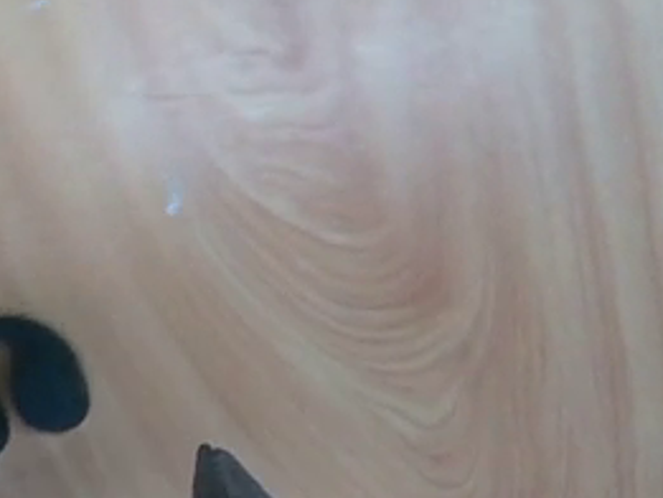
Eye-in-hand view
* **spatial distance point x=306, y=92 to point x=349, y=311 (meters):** 0.04
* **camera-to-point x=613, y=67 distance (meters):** 0.20
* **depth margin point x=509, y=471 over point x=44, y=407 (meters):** 0.04
